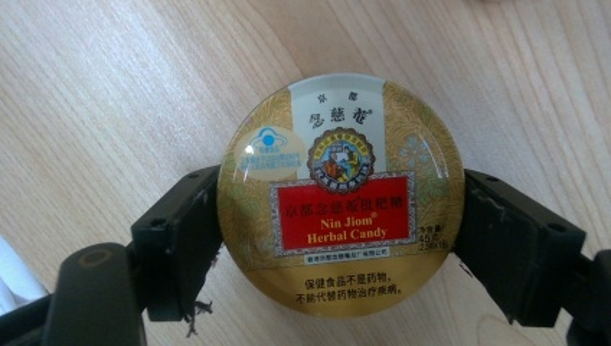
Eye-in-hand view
**Ignore everything else; how wide is the round candy tin at (342, 178) (cm)?**
About 6.4 centimetres

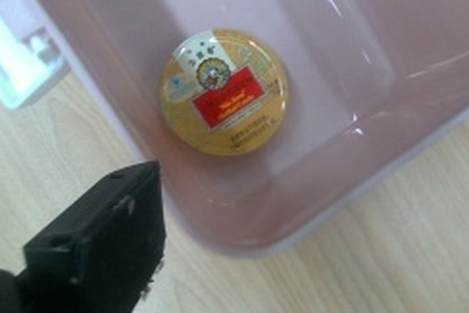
**Ignore everything else; how wide is the round gold candy tin at (223, 81) (cm)?**
About 6.9 centimetres

